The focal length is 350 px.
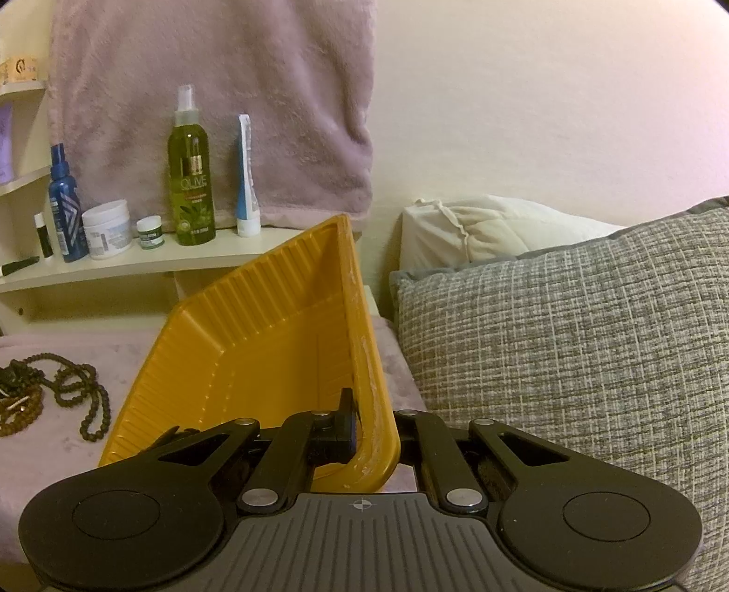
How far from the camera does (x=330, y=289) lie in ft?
1.02

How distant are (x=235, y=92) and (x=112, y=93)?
156 mm

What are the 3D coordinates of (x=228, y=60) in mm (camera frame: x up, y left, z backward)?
(253, 144, -289)

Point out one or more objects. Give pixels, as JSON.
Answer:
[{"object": "necklaces", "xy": [37, 395]}]

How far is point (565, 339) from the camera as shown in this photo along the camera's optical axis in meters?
0.22

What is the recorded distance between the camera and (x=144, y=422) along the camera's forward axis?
0.19 meters

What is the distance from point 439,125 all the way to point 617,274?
11.48 inches

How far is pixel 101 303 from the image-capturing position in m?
0.40

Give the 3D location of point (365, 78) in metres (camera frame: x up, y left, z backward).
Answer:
(0.232, -0.001, -0.320)

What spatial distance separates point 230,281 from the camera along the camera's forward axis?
292 millimetres

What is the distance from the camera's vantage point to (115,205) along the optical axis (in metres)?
0.32

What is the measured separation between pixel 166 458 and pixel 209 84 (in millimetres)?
375

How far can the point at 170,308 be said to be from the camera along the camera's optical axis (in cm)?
41.1

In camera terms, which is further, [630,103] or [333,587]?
[630,103]

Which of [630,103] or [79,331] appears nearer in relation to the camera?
[79,331]

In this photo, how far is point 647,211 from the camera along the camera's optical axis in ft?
1.68

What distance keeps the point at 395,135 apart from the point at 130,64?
13.30 inches

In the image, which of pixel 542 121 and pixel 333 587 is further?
pixel 542 121
